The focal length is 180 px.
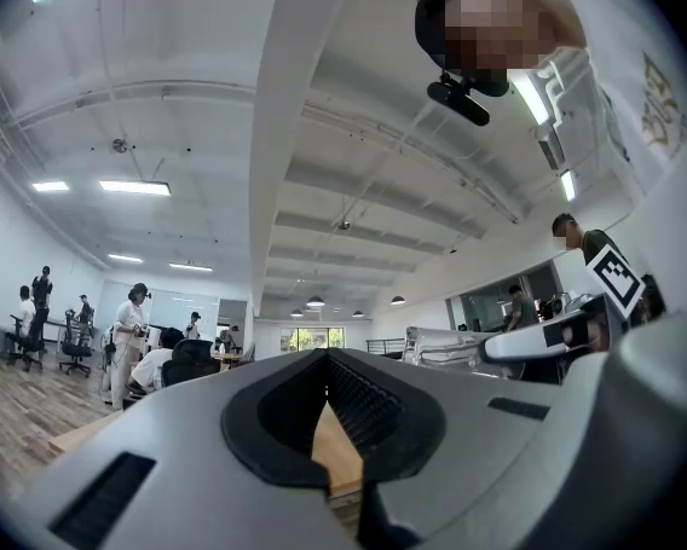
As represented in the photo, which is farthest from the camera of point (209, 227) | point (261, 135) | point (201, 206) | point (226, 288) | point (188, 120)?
point (226, 288)

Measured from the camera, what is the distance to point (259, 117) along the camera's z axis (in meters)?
0.650

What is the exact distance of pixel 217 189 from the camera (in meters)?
2.620

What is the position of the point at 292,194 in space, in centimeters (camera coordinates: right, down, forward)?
(-95.0, -152.5, 315.0)

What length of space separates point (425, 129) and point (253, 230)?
2408 mm

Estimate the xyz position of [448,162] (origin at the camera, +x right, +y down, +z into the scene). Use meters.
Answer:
(1.632, -1.671, 2.331)

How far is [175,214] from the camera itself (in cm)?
296.7

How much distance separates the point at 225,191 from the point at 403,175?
125.60 inches

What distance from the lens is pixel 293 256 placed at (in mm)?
5138

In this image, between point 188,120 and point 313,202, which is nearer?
point 188,120

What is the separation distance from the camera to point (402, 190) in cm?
320.4

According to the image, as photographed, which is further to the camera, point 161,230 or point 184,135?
point 161,230

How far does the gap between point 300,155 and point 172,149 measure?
2.004 metres

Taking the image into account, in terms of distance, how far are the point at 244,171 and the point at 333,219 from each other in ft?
7.106

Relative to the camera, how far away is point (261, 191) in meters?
1.129

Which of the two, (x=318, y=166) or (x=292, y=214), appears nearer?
(x=318, y=166)

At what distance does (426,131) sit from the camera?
1877 mm

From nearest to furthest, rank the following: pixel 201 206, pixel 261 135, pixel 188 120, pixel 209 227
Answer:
pixel 261 135 → pixel 188 120 → pixel 201 206 → pixel 209 227

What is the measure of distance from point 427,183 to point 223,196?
383.2 cm

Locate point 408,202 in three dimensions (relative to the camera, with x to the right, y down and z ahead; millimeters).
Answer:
(1369, -1490, 3573)

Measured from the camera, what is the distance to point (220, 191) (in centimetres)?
269.8

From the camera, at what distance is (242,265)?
18.010 ft

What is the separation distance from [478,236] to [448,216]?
6.068ft
